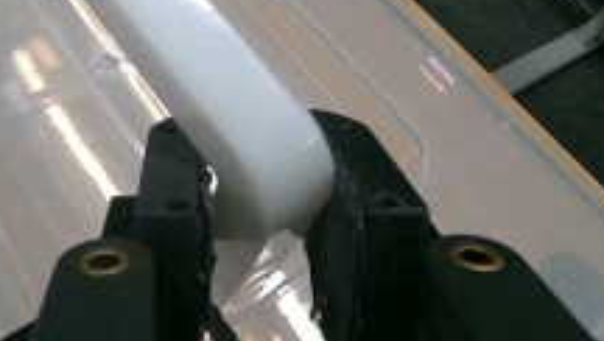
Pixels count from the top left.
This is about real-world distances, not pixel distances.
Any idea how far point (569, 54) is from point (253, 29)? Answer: approx. 1.390 metres
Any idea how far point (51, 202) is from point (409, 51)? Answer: approx. 0.267 metres
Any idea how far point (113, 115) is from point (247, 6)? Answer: approx. 0.134 metres
